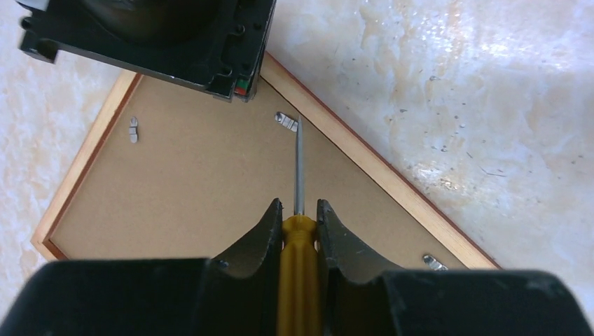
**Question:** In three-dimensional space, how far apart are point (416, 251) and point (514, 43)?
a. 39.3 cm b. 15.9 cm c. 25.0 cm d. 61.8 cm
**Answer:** b. 15.9 cm

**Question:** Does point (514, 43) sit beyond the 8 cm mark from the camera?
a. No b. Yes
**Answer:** b. Yes

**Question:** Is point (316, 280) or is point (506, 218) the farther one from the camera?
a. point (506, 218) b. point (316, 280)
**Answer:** a. point (506, 218)

